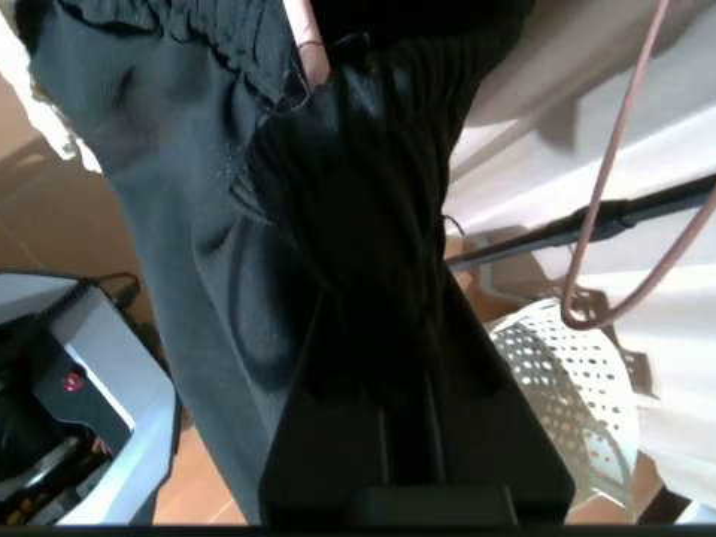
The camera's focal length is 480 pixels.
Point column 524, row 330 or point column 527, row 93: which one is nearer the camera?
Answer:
Point column 527, row 93 is the nearer one.
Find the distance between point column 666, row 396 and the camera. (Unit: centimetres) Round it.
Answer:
Looks like 106 centimeters.
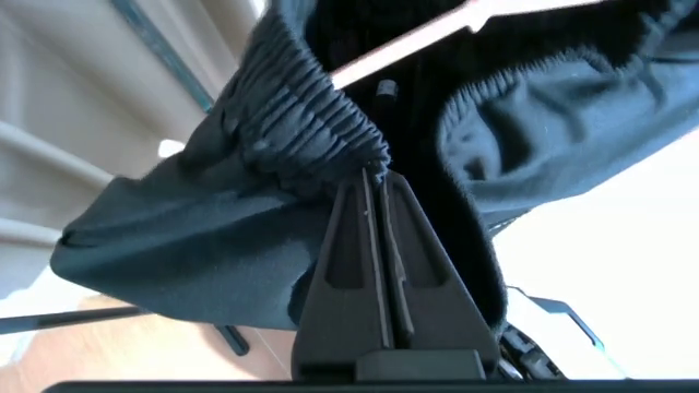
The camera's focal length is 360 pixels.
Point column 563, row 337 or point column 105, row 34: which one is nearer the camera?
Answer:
Point column 105, row 34 is the nearer one.
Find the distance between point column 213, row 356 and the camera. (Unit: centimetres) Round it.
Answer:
Looks like 113 centimeters.
